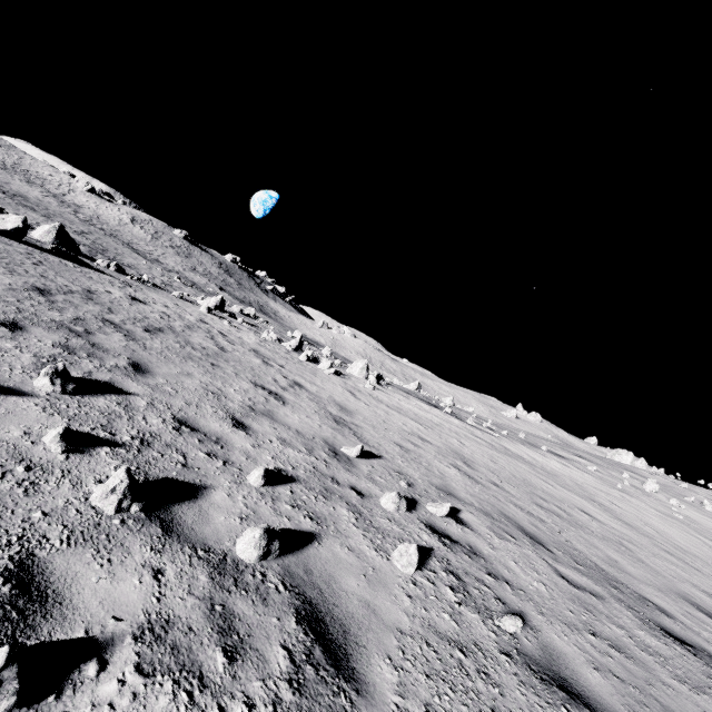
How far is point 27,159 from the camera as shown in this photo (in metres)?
73.8

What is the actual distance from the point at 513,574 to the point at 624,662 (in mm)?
1384

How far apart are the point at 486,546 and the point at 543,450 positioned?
16.9 metres

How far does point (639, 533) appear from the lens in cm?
1141

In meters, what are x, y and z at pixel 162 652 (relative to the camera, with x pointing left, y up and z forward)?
(1.14, -1.76, 2.11)

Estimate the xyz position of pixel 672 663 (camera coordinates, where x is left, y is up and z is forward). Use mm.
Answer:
(-4199, -4081, 4723)

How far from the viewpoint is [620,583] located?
268 inches

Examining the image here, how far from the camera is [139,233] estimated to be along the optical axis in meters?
75.0

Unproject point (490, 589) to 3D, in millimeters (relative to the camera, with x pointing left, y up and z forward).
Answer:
(-1689, -2936, 4484)

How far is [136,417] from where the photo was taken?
15.6 feet

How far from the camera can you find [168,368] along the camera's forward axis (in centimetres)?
751

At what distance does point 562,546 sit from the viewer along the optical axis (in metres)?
7.36

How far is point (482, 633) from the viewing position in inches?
141

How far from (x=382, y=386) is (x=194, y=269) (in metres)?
63.8

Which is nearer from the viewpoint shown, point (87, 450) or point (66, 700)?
point (66, 700)

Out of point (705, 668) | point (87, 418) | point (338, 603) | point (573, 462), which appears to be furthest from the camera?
point (573, 462)

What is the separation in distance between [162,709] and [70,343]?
256 inches

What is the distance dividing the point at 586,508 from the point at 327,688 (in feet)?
40.9

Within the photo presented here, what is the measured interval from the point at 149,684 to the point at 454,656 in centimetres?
246

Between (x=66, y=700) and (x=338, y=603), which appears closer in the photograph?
(x=66, y=700)

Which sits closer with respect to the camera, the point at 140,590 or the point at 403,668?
the point at 140,590

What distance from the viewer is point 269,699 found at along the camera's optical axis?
2.12 meters

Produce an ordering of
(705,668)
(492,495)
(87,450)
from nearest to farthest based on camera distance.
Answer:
(87,450) < (705,668) < (492,495)
